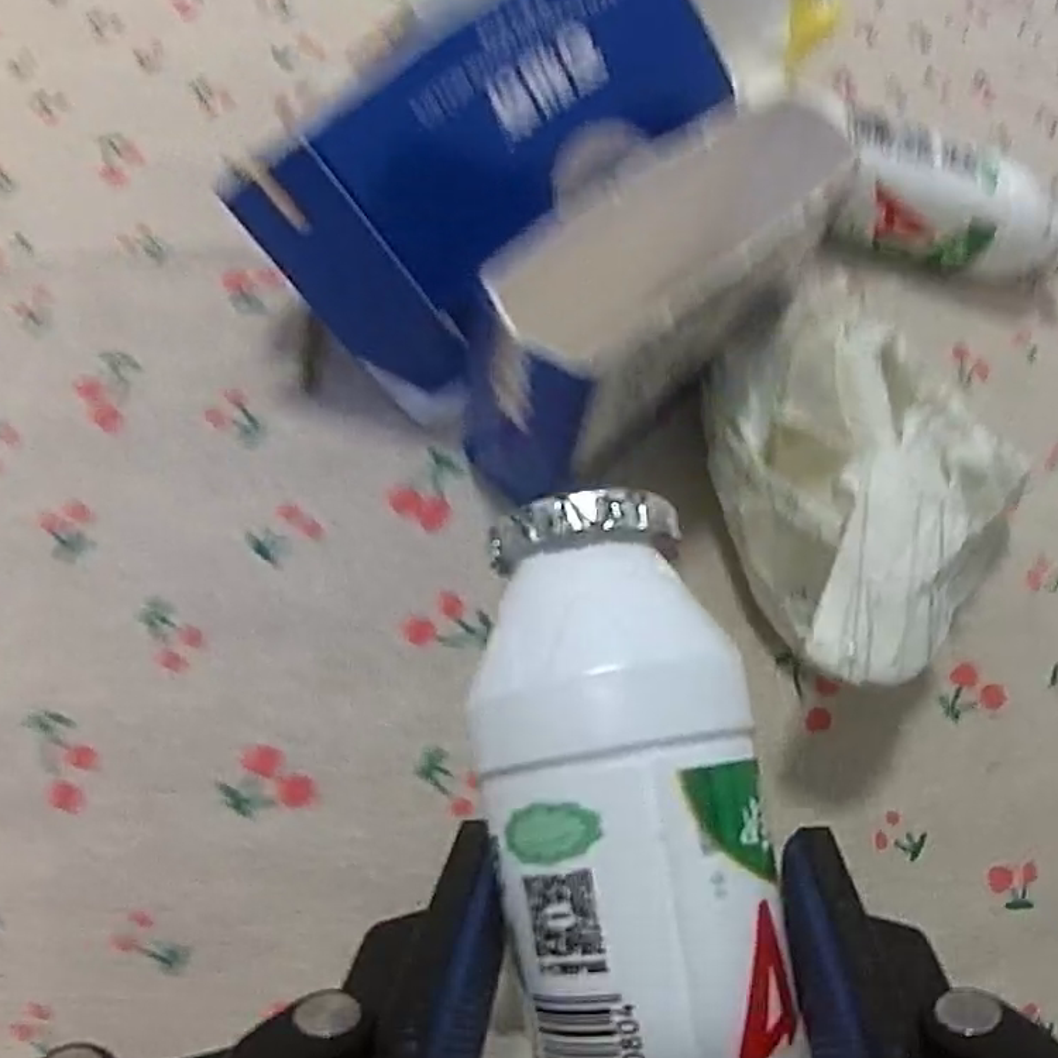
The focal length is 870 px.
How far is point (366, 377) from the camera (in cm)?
17.5
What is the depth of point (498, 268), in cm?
12.4
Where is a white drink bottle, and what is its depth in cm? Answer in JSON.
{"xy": [611, 731], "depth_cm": 9.7}
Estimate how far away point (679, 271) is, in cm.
13.2
